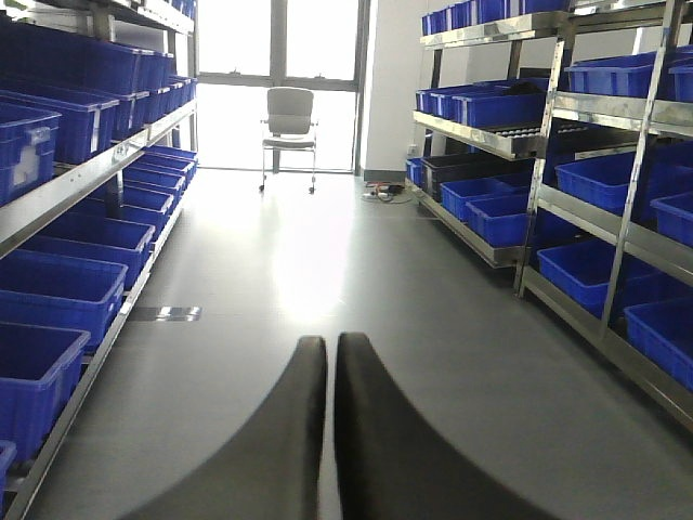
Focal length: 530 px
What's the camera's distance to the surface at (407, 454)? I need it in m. The surface at (407, 454) sits about 0.072 m away.
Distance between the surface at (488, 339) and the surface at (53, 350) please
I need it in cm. About 161.1 cm apart.
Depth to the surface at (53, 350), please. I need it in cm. I'd estimate 143.9 cm.
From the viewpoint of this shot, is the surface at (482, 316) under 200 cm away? no
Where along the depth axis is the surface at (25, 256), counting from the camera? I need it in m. 1.703 m, roughly.
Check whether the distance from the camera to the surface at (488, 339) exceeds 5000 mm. no
